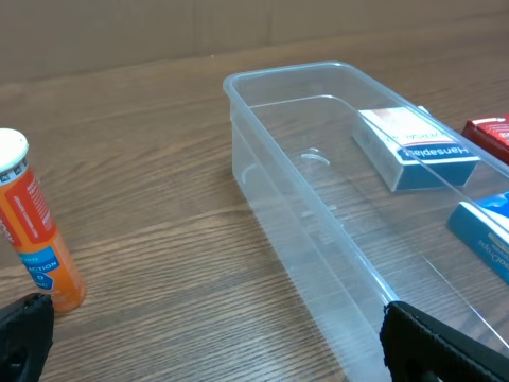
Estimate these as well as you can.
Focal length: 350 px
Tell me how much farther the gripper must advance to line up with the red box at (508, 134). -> The red box at (508, 134) is 28.6 cm ahead.
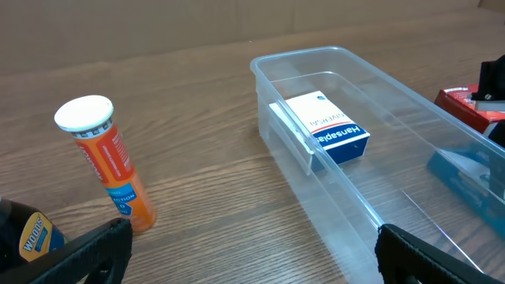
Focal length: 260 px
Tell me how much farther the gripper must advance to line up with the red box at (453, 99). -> The red box at (453, 99) is 29.5 cm ahead.
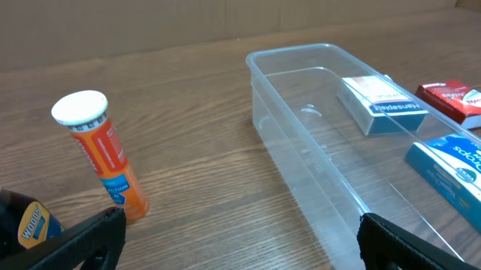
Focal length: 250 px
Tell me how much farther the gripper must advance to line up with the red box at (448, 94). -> The red box at (448, 94) is 28.6 cm ahead.
